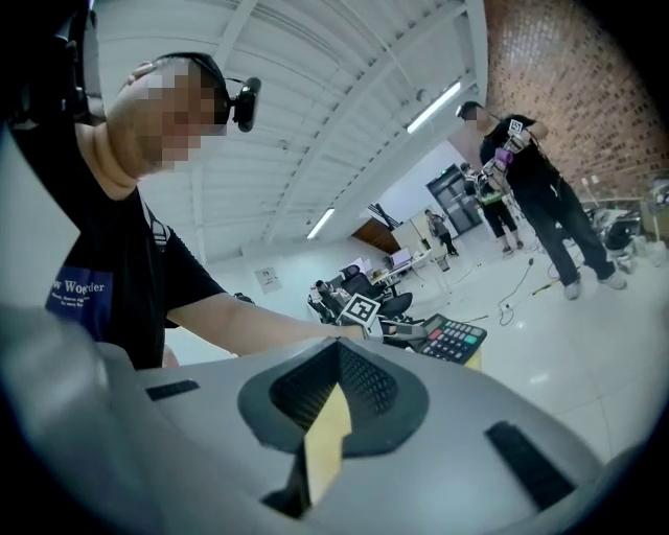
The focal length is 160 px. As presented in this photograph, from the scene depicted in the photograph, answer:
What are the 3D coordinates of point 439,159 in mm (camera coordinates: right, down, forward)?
(4770, -4849, 5795)

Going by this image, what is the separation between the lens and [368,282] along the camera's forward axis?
221.1cm

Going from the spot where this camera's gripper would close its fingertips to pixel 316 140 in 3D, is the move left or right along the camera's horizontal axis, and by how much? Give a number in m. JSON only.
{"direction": "left", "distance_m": 0.287}

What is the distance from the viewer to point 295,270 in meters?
4.130

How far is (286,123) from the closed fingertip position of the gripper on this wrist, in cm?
233.1

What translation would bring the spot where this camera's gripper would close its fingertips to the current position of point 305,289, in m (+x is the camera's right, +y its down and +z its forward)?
(-0.797, 0.631, 3.926)

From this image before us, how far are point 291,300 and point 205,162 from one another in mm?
3146

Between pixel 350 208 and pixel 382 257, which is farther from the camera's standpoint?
pixel 382 257

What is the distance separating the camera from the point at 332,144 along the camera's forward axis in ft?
7.159

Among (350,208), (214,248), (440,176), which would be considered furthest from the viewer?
(440,176)

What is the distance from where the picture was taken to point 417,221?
16.791ft

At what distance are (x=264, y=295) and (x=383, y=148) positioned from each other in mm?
4047

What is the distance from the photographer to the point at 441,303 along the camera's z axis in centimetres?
197.7

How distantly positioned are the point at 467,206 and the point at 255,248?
8571mm

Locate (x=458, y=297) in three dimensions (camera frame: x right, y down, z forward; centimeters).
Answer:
(164.3, 45.5, 180.9)

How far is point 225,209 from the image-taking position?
2277 millimetres

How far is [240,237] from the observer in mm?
3280

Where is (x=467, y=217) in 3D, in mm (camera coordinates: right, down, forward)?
(6036, -2113, 5921)

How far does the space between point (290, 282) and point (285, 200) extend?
200.9cm

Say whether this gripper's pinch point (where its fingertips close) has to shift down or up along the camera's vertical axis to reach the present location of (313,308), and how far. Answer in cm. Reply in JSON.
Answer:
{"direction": "down", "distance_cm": 108.8}

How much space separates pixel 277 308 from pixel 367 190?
360.2 centimetres

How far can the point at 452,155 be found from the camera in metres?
5.372

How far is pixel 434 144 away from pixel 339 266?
4149 millimetres

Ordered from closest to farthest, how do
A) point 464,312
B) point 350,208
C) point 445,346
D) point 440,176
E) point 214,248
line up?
point 445,346, point 464,312, point 214,248, point 350,208, point 440,176

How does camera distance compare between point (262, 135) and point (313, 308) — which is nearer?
point (262, 135)

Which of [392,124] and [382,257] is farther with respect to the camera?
[382,257]

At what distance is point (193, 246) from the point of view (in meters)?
2.480
